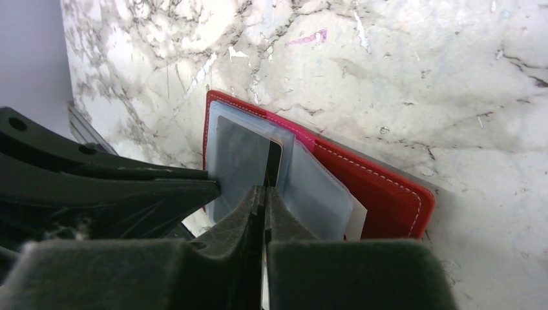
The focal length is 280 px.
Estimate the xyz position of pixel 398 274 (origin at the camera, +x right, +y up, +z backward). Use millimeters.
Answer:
(14, -13, -31)

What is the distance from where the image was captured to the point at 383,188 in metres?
0.120

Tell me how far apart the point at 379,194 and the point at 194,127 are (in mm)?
162

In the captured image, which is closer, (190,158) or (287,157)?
(287,157)

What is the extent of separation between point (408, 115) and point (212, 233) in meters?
0.087

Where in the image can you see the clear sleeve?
[242, 162]

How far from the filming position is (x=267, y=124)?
16.3cm

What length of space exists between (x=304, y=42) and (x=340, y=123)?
4.5 centimetres

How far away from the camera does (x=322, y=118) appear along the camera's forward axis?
0.142 metres

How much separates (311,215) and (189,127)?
0.470 ft

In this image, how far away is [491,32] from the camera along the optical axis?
8.9cm

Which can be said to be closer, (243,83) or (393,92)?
(393,92)

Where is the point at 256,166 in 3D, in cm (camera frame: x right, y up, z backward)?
(-1.1, -0.6, -16.7)

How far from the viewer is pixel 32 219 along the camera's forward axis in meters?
0.127

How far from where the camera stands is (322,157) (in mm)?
140

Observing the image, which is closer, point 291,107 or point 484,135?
point 484,135

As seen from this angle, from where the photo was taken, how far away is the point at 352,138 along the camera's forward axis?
0.132 metres

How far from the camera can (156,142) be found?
0.295m
